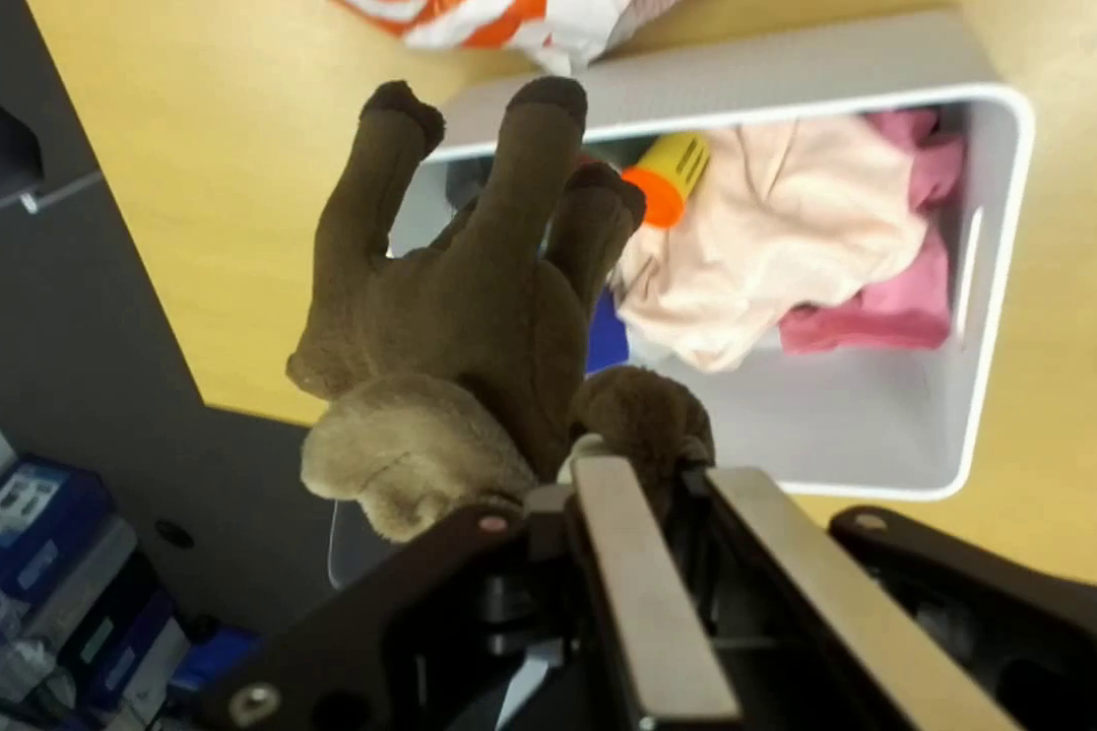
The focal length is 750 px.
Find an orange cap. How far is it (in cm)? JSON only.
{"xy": [660, 199], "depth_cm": 49.0}
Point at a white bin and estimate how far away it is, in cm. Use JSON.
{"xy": [989, 305], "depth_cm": 42.3}
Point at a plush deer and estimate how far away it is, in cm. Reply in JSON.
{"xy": [462, 305], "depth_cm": 18.1}
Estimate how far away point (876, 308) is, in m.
0.545
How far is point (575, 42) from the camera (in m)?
0.517
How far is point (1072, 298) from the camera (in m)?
0.562
